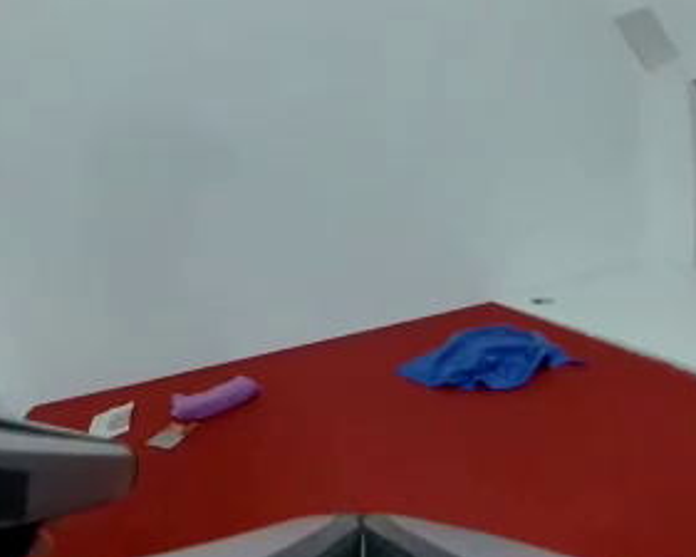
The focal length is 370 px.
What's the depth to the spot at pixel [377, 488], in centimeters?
The spot at pixel [377, 488] has a depth from the camera of 36.4 cm.
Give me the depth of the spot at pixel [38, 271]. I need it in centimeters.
The spot at pixel [38, 271] is at a depth of 69.6 cm.
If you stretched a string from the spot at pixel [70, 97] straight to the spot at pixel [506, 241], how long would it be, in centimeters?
The real-world distance between the spot at pixel [70, 97] and the spot at pixel [506, 241] is approximately 110.8 cm.
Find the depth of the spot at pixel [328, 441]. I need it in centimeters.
The spot at pixel [328, 441] has a depth from the camera of 46.8 cm.
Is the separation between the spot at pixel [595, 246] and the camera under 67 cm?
no
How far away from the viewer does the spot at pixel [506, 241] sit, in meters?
The spot at pixel [506, 241] lies at roughly 0.987 m from the camera.
